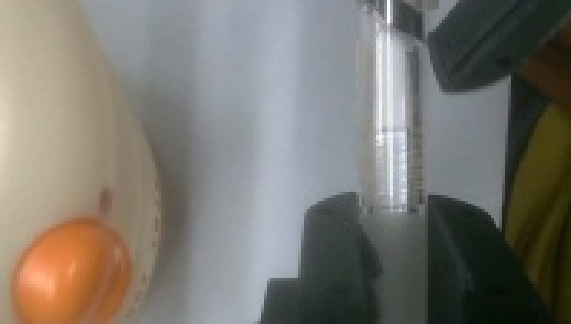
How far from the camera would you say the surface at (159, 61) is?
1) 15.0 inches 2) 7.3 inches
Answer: 2) 7.3 inches
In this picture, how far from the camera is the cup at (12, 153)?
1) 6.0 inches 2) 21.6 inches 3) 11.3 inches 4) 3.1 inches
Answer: 4) 3.1 inches
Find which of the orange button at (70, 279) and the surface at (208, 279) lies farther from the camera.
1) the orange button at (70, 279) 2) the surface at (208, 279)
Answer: 2) the surface at (208, 279)
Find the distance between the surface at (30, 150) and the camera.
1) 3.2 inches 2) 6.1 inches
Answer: 1) 3.2 inches
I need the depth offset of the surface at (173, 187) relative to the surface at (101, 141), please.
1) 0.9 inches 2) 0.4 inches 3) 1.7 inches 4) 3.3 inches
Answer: 4) 3.3 inches
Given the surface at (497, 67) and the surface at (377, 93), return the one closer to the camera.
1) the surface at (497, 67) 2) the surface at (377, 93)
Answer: 2) the surface at (377, 93)
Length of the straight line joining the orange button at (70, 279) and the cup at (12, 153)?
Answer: 0.7 inches
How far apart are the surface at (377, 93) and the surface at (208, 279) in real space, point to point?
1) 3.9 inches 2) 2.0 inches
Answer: 1) 3.9 inches
